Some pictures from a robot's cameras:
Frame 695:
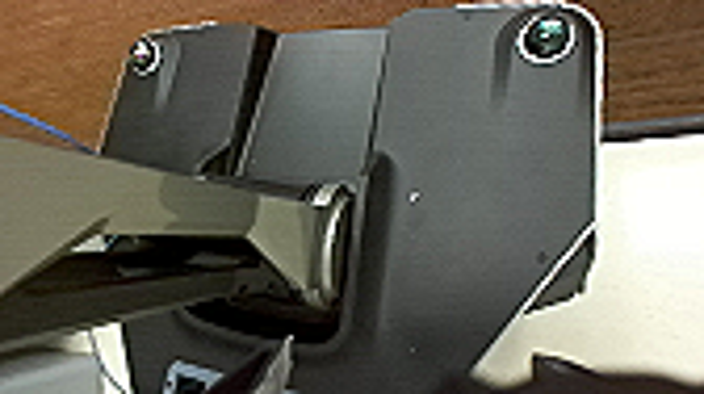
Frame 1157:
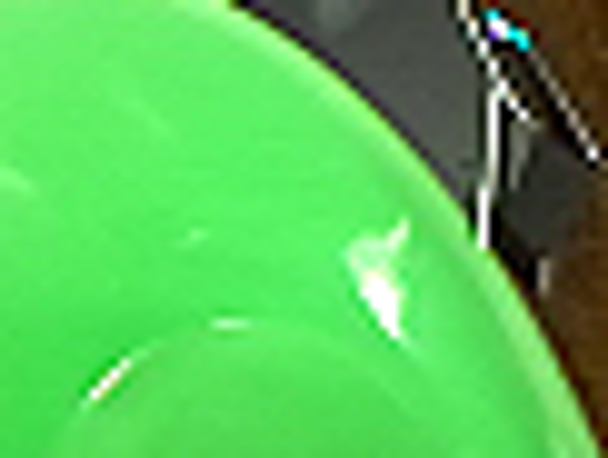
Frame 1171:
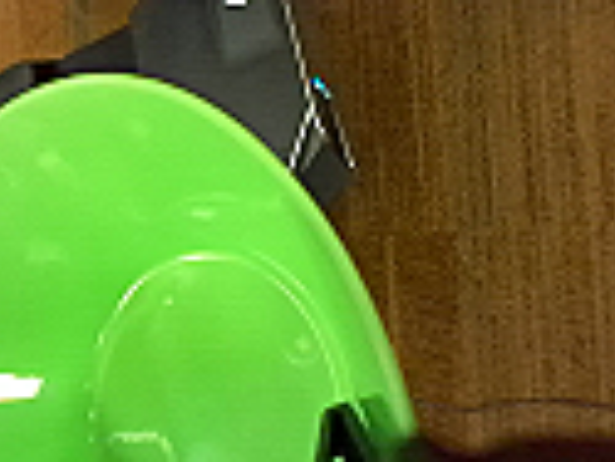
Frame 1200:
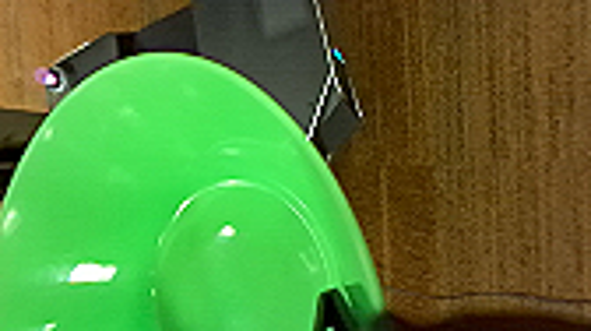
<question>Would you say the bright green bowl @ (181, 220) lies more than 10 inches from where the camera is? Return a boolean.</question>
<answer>False</answer>
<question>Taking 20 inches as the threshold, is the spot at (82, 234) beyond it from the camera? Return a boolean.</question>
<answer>False</answer>
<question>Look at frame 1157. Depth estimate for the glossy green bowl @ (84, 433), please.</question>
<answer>~8.4 inches</answer>
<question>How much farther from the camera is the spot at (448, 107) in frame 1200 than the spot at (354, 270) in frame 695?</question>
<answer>12.9 inches</answer>
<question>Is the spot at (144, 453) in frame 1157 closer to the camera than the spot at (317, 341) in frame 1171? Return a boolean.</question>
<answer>False</answer>
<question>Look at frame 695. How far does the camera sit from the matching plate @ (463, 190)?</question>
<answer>~15.9 inches</answer>
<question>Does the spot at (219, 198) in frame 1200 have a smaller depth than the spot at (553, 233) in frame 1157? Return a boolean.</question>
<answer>True</answer>
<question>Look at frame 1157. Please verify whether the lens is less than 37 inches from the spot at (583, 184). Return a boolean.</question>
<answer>True</answer>
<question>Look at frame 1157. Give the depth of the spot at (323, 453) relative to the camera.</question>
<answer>~7.5 inches</answer>
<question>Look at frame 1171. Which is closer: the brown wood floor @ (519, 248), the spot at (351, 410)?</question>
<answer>The spot at (351, 410)</answer>
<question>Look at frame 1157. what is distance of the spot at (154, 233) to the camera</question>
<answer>~7.7 inches</answer>
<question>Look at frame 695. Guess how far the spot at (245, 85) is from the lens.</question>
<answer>~20.3 inches</answer>
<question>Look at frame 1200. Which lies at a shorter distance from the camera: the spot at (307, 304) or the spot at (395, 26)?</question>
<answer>The spot at (307, 304)</answer>
